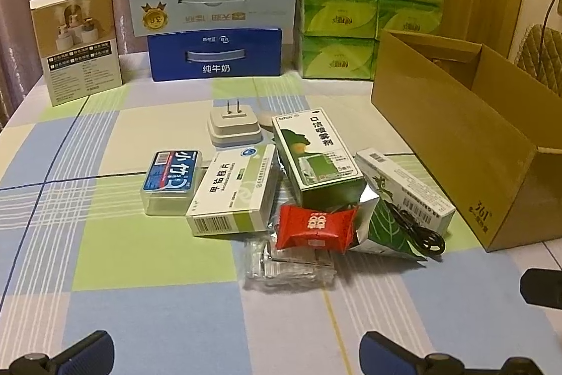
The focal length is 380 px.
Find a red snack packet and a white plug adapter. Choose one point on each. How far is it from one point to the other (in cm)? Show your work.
Red snack packet: at (303, 227), depth ≈ 29.1 cm
White plug adapter: at (233, 125), depth ≈ 44.4 cm
Gap in the image plane ≈ 14.4 cm
Depth gap = 44.4 - 29.1 = 15.3 cm
Distance = √(gap in the image plane² + depth gap²) = √(14.4² + 15.3²) = 21.0 cm
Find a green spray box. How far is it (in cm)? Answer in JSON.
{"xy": [325, 177], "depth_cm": 30.4}
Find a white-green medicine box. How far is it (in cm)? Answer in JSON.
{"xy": [233, 200], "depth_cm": 33.8}
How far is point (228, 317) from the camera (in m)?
0.289
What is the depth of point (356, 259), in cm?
32.9
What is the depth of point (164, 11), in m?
0.511
